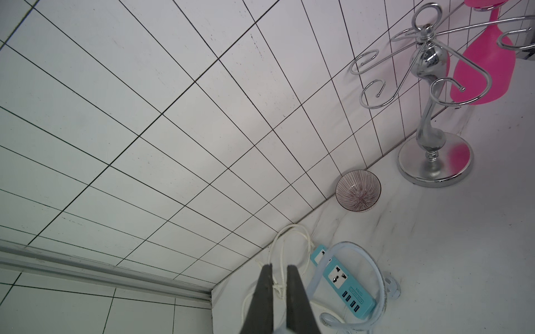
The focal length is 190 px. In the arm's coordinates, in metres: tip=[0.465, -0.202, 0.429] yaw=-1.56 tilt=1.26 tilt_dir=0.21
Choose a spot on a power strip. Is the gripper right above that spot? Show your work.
Power strip: at (357, 298)
Where the gripper would land: (388, 328)
Gap right in the image: about -0.038 m
Gap up in the image: about 0.045 m
Image right, in the arm's axes = (cos(yaw), sin(yaw)) = (cos(-1.56), sin(-1.56)) = (0.011, -1.000)
Image up, in the arm's axes = (-sin(yaw), cos(yaw)) = (1.000, 0.011)
Move = gap right * image right + gap up * image up = -0.038 * (0.011, -1.000) + 0.045 * (1.000, 0.011) = (0.045, 0.038) m
Target = tip + move = (0.465, -0.202) + (0.045, 0.038) = (0.510, -0.164) m
Distance to move = sqrt(0.045^2 + 0.038^2) = 0.059 m
Lined up (within 0.02 m)? 0.059 >= 0.02, so no
